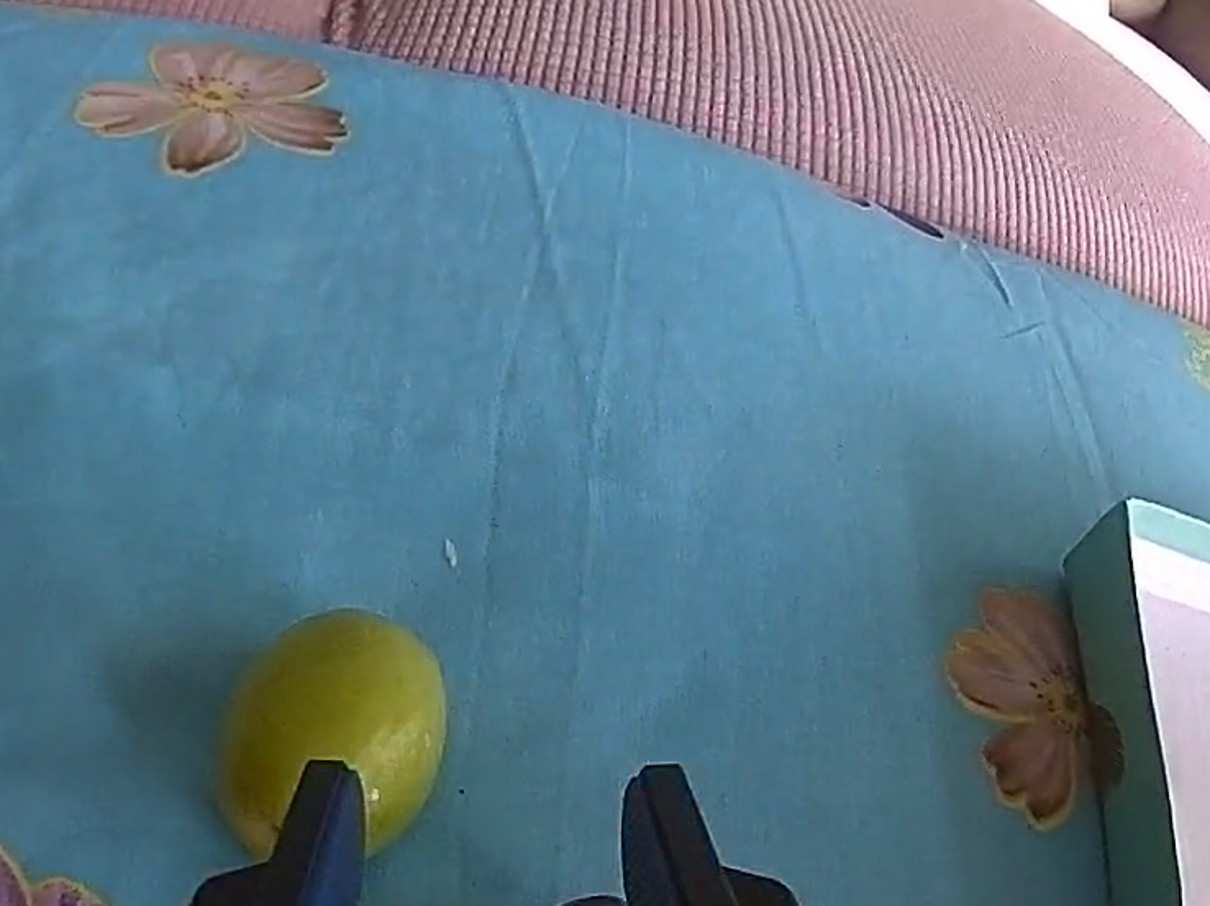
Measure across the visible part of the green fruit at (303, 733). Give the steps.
True span ~ 3.9 cm
Endpoints: (225, 733), (445, 733)
Span in pixels = 445 - 225 = 220 px
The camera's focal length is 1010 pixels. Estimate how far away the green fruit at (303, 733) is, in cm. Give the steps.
Depth = focal length * true span / span in pixels = 1010 * 3.9 / 220 = 17.9 cm
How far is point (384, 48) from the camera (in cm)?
40.8
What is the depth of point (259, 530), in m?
0.21
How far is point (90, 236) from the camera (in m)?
0.25
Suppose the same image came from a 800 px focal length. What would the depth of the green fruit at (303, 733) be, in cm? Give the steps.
Depth = focal length * true span / span in pixels = 800 * 3.9 / 220 = 14.2 cm
